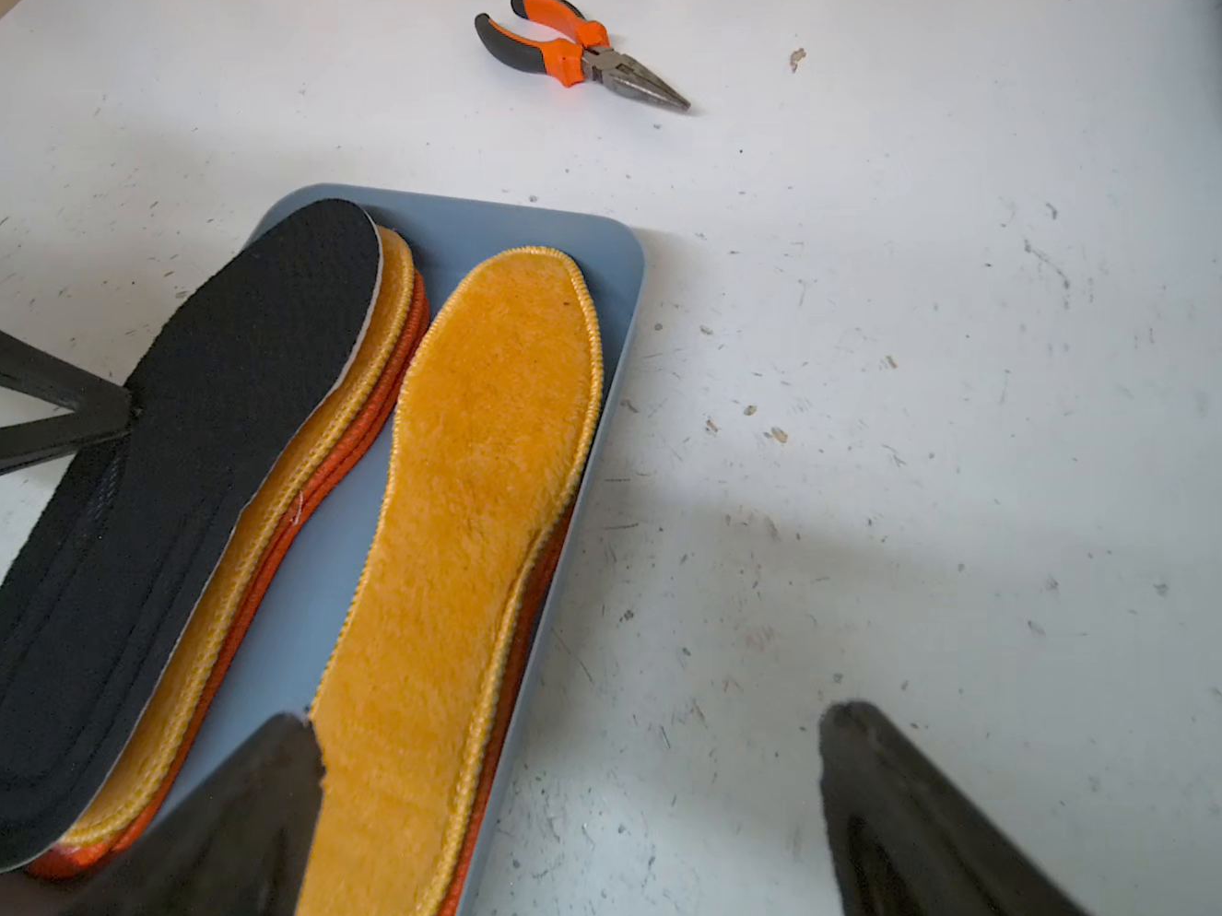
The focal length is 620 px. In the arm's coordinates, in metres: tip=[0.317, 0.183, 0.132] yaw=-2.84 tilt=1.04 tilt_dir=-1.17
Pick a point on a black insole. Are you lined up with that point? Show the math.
Black insole: pixel (157, 546)
Spot straight below the gripper: (622, 787)
Gap right in the picture ≈ -0.162 m
Gap up in the picture ≈ 0.067 m
Picture right, in the arm's axes = (cos(yaw), sin(yaw)) = (cos(-2.84), sin(-2.84)) = (-0.955, -0.297)
Picture up, in the arm's axes = (-sin(yaw), cos(yaw)) = (0.297, -0.955)
Move = gap right × picture right + gap up × picture up = -0.162 × (-0.955, -0.297) + 0.067 × (0.297, -0.955) = (0.175, -0.016) m
New position = tip + move = (0.317, 0.183) + (0.175, -0.016) = (0.492, 0.167) m
Distance to move = √(0.175² + (-0.016)²) = 0.176 m
Lined up (within 0.02 m)? 0.176 ≥ 0.02, so no
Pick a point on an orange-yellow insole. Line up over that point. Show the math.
Orange-yellow insole: pixel (330, 430)
Spot straight below the gripper: (622, 787)
Gap right in the picture ≈ -0.107 m
Gap up in the picture ≈ 0.111 m
Picture right, in the arm's axes = (cos(yaw), sin(yaw)) = (cos(-2.84), sin(-2.84)) = (-0.955, -0.297)
Picture up, in the arm's axes = (-sin(yaw), cos(yaw)) = (0.297, -0.955)
Move = gap right × picture right + gap up × picture up = -0.107 × (-0.955, -0.297) + 0.111 × (0.297, -0.955) = (0.135, -0.074) m
New position = tip + move = (0.317, 0.183) + (0.135, -0.074) = (0.452, 0.109) m
Distance to move = √(0.135² + (-0.074)²) = 0.154 m
Lined up before moving (within 0.02 m)? 0.154 ≥ 0.02, so no
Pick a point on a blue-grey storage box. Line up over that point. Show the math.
Blue-grey storage box: pixel (522, 229)
Spot straight below the gripper: (622, 787)
Gap right in the picture ≈ -0.033 m
Gap up in the picture ≈ 0.200 m
Picture right, in the arm's axes = (cos(yaw), sin(yaw)) = (cos(-2.84), sin(-2.84)) = (-0.955, -0.297)
Picture up, in the arm's axes = (-sin(yaw), cos(yaw)) = (0.297, -0.955)
Move = gap right × picture right + gap up × picture up = -0.033 × (-0.955, -0.297) + 0.200 × (0.297, -0.955) = (0.091, -0.181) m
New position = tip + move = (0.317, 0.183) + (0.091, -0.181) = (0.408, 0.002) m
Distance to move = √(0.091² + (-0.181)²) = 0.203 m
Lined up before moving (within 0.02 m)? 0.203 ≥ 0.02, so no
